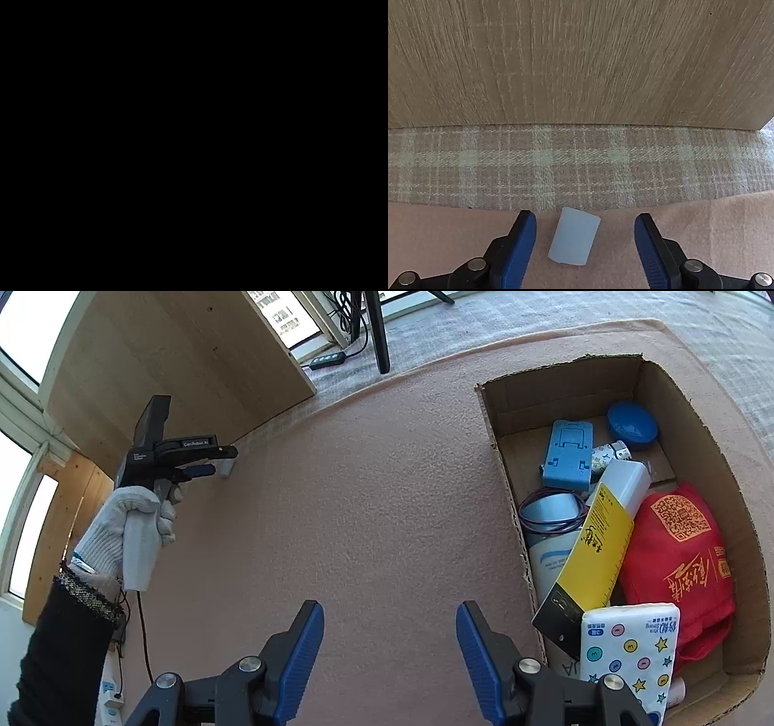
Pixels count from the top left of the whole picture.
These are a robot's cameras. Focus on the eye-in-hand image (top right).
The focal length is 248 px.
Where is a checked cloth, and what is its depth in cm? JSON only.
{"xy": [462, 163], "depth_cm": 13.3}
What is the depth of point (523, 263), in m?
0.10
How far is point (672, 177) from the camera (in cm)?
14.6
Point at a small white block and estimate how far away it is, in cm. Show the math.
Location: (573, 242)
Endpoints: (555, 232), (592, 244)
Size in the image = √((592 - 555)² + (244 - 232)²) = 39 px
Physical size ≈ 2.1 cm
Distance = focal length × physical size / size in the image = 248 × 2.1 / 39 = 13.4 cm
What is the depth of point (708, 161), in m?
0.15
